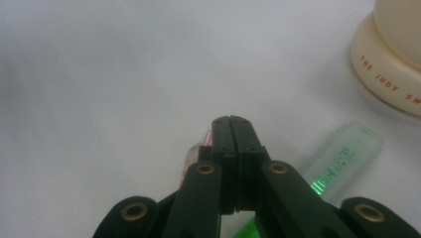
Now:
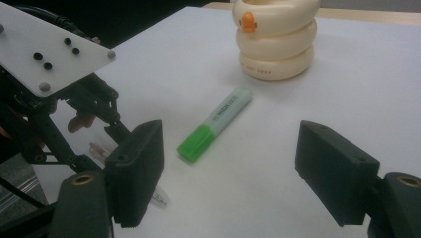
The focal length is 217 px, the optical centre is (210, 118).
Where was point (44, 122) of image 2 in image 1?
moved
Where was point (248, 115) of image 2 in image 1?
hidden
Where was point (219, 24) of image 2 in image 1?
out of view
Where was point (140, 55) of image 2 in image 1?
out of view
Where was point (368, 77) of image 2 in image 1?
out of view
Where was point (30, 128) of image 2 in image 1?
moved
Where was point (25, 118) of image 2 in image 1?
moved
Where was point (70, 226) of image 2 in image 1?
on the gripper
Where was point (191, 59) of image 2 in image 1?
[244, 15]
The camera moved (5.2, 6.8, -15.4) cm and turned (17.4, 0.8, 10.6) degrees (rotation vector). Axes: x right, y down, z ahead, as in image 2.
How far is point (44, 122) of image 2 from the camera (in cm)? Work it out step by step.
Same point in image 1: it moved, so can't triangulate
Depth: about 17.0 cm
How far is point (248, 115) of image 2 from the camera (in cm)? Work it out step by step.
Same point in image 1: hidden, so can't triangulate
Depth: about 26.0 cm
